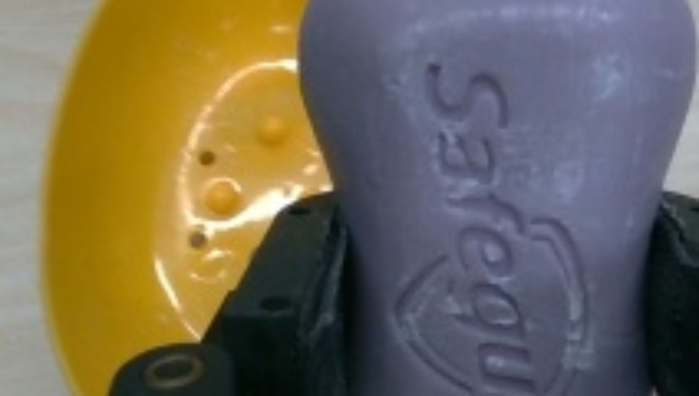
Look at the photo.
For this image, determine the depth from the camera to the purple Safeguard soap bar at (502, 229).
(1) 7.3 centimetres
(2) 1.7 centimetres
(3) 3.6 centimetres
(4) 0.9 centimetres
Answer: 1
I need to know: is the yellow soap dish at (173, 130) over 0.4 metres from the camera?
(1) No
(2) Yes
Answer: 1
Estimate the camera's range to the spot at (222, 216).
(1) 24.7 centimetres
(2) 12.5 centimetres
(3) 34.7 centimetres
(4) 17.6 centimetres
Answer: 4
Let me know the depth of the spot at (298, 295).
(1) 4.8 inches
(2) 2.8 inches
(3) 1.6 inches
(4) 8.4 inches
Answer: 2
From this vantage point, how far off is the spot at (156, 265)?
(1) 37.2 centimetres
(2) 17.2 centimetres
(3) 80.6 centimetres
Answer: 2
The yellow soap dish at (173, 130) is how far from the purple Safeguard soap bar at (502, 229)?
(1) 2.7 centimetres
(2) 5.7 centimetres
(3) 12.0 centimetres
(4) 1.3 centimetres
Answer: 3
